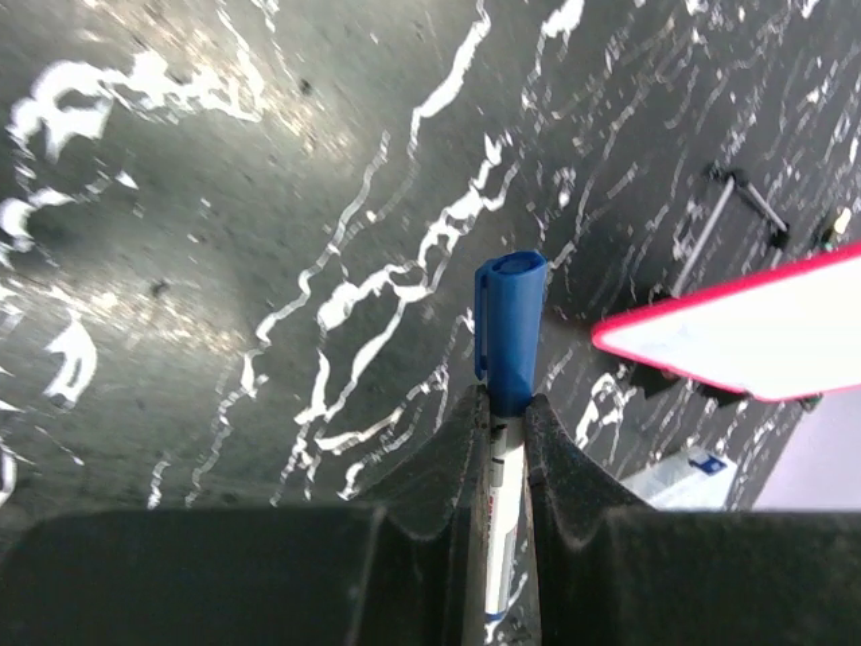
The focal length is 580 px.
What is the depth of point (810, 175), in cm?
51.2
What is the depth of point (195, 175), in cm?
18.0
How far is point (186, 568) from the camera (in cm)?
3.2
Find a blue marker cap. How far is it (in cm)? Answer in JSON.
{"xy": [511, 275], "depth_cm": 11.6}
